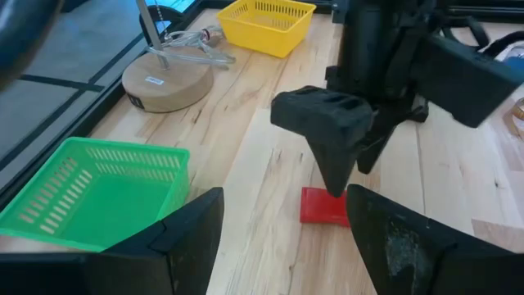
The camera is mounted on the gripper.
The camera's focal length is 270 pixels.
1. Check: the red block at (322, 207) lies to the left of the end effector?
No
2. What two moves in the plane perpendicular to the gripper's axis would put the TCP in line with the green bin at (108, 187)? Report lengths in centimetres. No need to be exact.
20cm left, 10cm down
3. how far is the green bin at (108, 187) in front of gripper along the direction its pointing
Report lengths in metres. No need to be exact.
0.19m
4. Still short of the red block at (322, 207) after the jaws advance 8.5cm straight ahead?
Yes
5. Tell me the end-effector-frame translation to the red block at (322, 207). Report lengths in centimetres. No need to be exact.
5cm right, 9cm down, 14cm forward
